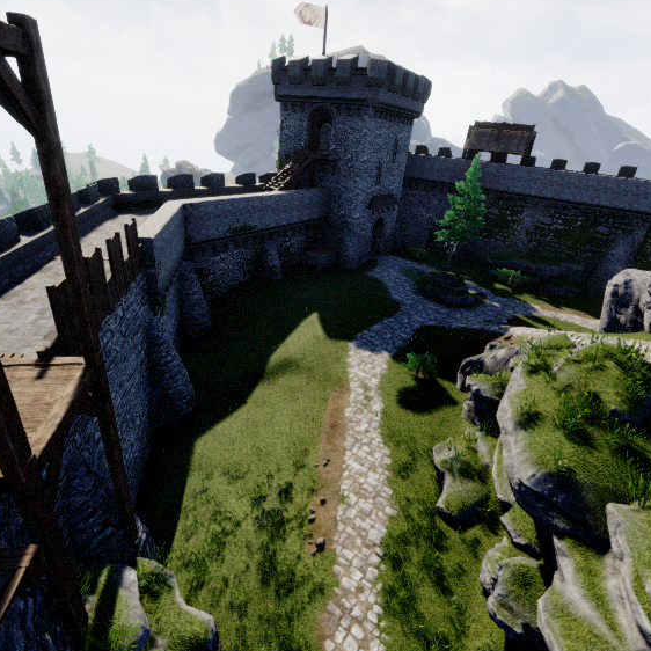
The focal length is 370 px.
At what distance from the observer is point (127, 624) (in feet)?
25.4

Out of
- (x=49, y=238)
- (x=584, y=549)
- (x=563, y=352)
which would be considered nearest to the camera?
(x=584, y=549)

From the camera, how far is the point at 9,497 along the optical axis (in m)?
6.98

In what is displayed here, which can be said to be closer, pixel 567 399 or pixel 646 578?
pixel 646 578

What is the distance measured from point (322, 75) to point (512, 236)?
25.5 metres

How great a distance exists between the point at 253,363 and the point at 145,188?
14062 millimetres

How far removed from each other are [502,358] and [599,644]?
1205 centimetres

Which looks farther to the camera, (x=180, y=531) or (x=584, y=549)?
(x=180, y=531)

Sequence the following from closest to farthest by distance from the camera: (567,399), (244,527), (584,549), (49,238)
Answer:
1. (584,549)
2. (567,399)
3. (244,527)
4. (49,238)

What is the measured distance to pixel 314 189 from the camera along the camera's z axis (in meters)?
33.4

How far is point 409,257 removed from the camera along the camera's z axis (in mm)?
40536

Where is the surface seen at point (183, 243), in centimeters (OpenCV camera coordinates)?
(-880, -509, 2272)

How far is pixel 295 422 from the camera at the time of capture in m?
17.6

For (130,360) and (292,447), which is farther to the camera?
(292,447)

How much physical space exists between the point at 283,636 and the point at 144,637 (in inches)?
144

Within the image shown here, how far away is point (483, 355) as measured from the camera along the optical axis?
18.5 metres

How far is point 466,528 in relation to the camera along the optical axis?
12242 millimetres

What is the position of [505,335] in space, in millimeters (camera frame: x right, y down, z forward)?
(9905, 509, 20545)

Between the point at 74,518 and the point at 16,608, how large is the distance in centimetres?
364

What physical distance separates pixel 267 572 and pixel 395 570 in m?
3.81

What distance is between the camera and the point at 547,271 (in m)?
34.8

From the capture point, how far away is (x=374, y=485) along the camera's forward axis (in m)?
13.4

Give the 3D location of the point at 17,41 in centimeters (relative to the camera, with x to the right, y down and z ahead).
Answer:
(-433, -401, 507)
